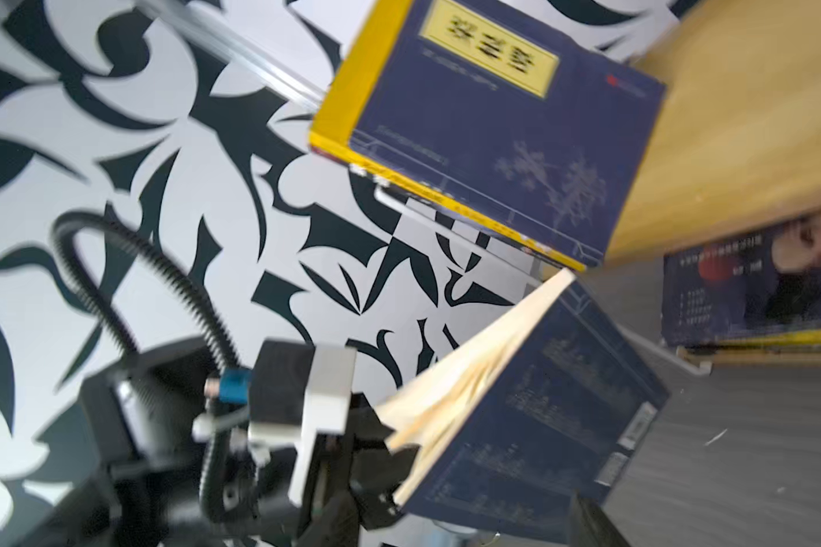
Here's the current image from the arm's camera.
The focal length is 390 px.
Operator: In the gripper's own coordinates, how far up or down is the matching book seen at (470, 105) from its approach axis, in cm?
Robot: Up by 7.7cm.
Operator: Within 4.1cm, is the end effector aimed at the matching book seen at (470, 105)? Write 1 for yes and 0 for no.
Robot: 0
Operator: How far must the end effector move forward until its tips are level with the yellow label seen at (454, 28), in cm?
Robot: Around 24.3cm.
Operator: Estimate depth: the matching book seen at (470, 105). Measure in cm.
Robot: Around 25.5cm.
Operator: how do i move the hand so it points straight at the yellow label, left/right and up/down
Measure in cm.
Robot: Left by 1.0cm and up by 12.0cm.
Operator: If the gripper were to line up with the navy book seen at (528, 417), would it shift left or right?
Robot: Right.
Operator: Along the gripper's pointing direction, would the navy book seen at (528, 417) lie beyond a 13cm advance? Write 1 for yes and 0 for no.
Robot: 0
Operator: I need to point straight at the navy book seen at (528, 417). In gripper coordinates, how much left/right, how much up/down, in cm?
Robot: Right by 2.7cm and down by 4.1cm.
